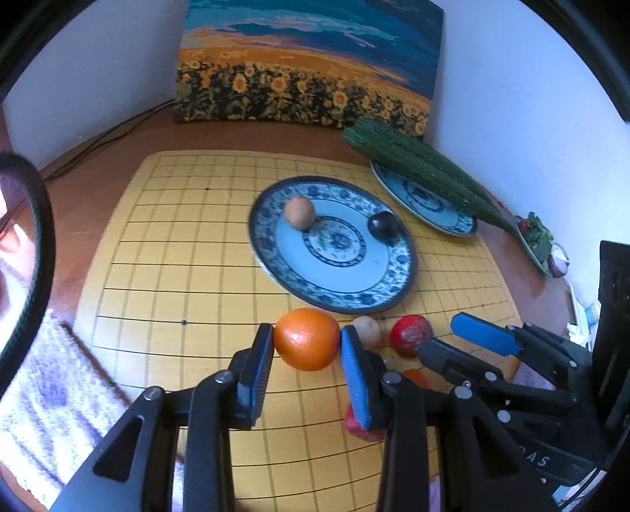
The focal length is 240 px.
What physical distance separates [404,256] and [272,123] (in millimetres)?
295

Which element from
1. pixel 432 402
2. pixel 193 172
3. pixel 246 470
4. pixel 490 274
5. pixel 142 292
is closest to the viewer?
pixel 432 402

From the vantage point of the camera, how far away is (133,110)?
27.6cm

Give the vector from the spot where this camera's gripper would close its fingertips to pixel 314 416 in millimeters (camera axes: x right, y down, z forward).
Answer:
(6, 53, -6)

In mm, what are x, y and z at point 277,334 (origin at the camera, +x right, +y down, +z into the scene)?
(-14, 32, 116)

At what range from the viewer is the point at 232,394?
72 mm

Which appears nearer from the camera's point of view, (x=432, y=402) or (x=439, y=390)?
(x=432, y=402)

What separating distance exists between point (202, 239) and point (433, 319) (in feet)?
0.670

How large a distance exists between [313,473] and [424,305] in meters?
0.159

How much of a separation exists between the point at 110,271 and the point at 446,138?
0.666 meters

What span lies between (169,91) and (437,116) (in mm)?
583

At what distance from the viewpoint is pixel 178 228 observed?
178 mm

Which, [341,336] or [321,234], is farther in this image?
[321,234]

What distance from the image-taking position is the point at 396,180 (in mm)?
295

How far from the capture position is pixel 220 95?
0.933 feet

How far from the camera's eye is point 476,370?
9.4 centimetres

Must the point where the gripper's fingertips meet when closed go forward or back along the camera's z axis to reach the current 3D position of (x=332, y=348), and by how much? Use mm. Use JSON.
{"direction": "back", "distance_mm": 18}

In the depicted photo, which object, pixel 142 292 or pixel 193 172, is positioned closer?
pixel 142 292

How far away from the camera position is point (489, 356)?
6.94 inches

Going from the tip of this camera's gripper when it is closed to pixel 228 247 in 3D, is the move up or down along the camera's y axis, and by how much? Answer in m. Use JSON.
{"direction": "up", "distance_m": 0.052}

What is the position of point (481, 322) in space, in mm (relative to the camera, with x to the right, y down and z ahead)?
(126, 38, 135)

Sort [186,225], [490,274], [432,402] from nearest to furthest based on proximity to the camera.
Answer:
[432,402] → [186,225] → [490,274]

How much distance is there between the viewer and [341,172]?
28.0 centimetres

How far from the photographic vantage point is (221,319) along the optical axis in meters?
0.147

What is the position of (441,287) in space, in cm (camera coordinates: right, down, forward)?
(13.4, 1.8, 21.0)

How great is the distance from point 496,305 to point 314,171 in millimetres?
272

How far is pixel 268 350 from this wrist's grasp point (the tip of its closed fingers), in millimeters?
34
